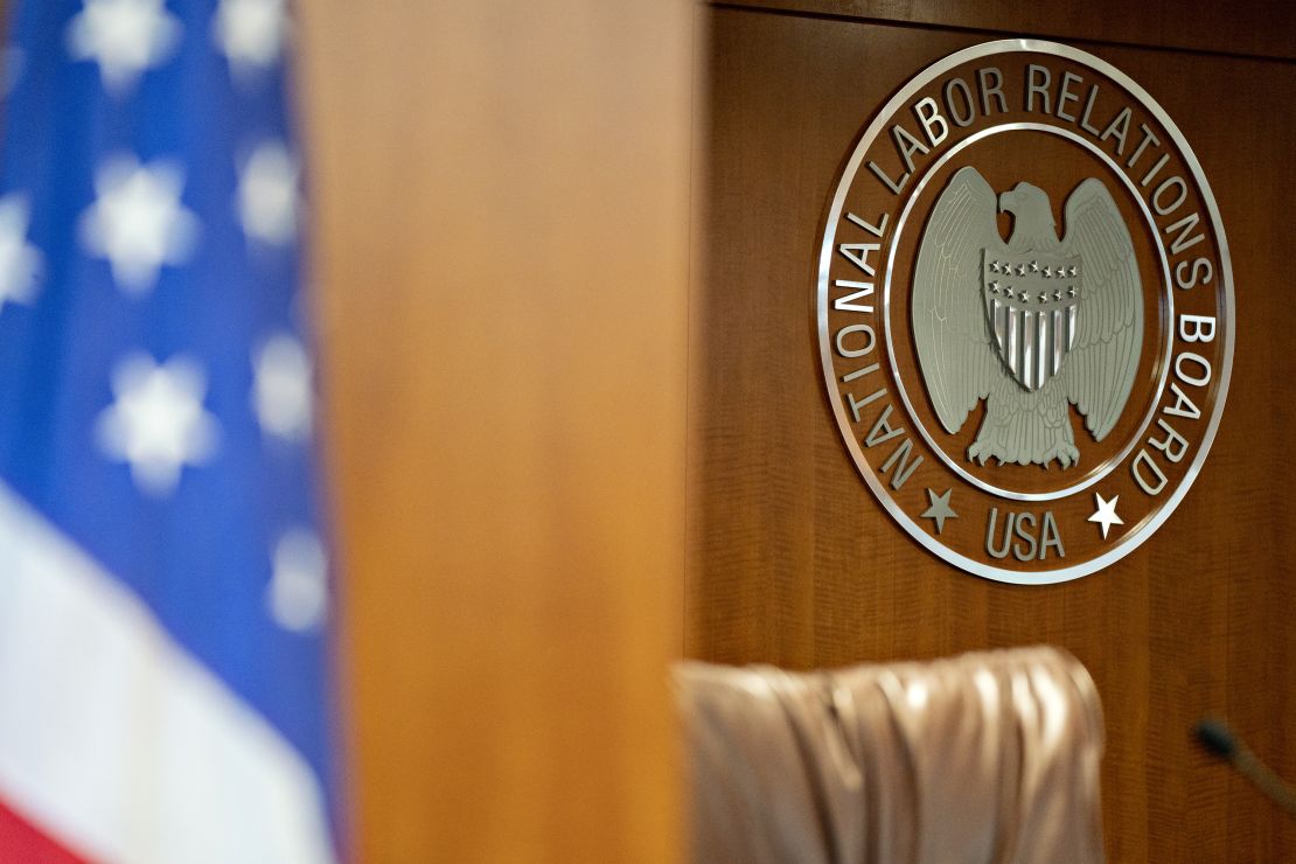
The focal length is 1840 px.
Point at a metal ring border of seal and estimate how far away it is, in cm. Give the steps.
Position in the image: (1227, 311)
Edges: (1002, 39), (1049, 583)
Apparent size = √((1049 - 1002)² + (583 - 39)²) = 546 px
True size ≈ 80.7 cm
Distance = focal length × true size / apparent size = 1840 × 80.7 / 546 = 272.0 cm
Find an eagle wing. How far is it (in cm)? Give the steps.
Position in the image: (955, 297)
Edges: (950, 432), (966, 167)
Apparent size = √((966 - 950)² + (432 - 167)²) = 265 px
True size ≈ 38.5 cm
Distance = focal length × true size / apparent size = 1840 × 38.5 / 265 = 267.3 cm
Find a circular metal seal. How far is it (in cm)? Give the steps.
Position in the image: (1026, 311)
Edges: (1011, 39), (1038, 583)
Apparent size = √((1038 - 1011)² + (583 - 39)²) = 545 px
True size ≈ 80.3 cm
Distance = focal length × true size / apparent size = 1840 × 80.3 / 545 = 271.1 cm
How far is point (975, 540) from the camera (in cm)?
271.2
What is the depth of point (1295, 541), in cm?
288.8
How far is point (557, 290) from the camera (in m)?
1.538
